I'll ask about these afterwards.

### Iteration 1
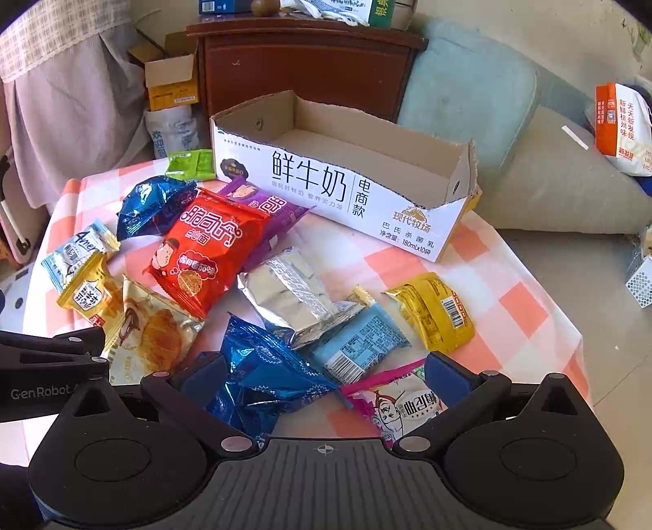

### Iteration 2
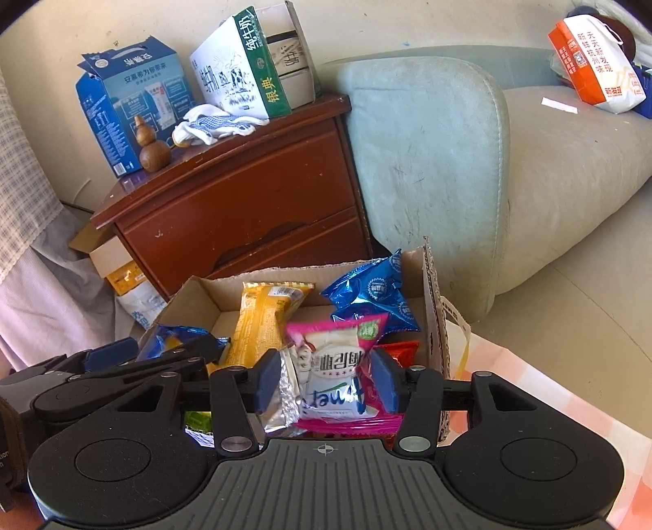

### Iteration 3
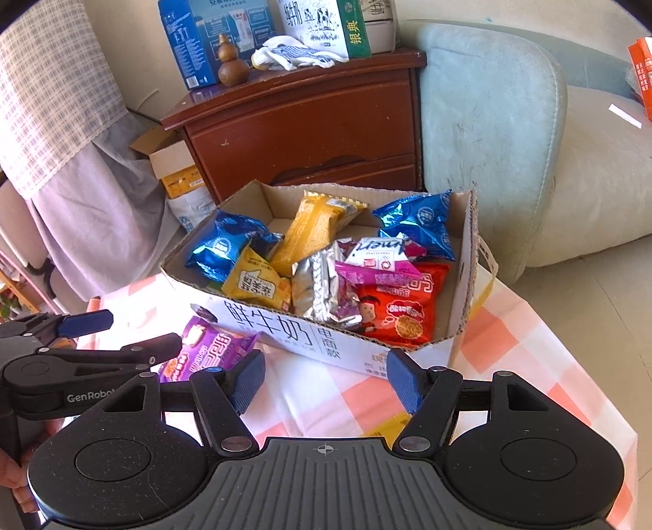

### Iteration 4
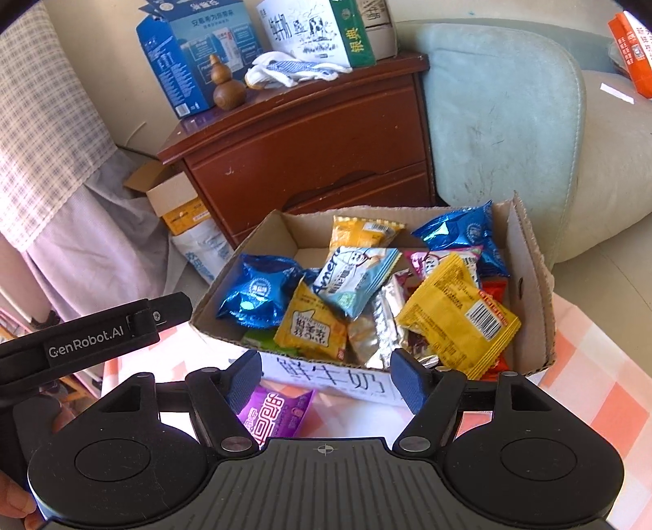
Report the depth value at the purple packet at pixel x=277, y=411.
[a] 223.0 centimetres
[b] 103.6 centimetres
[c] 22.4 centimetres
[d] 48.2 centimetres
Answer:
[c]
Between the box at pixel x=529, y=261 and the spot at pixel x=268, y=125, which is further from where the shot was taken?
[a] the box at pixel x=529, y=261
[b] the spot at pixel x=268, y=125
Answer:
[b]
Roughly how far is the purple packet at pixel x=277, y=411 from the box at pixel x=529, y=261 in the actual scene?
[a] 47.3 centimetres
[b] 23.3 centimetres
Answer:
[b]
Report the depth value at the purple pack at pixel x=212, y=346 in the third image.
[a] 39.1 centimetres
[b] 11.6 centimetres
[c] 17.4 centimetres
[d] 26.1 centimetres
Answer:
[d]
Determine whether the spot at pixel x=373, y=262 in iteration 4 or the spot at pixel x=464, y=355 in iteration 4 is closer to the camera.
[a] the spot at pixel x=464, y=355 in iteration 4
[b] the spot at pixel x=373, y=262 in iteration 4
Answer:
[a]
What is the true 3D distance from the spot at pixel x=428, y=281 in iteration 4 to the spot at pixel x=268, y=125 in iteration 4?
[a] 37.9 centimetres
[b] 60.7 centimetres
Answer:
[a]
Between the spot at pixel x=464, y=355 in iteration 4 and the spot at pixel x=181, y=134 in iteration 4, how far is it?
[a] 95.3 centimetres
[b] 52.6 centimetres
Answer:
[b]
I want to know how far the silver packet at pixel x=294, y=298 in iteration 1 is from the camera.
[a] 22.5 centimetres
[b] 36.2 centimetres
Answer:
[a]
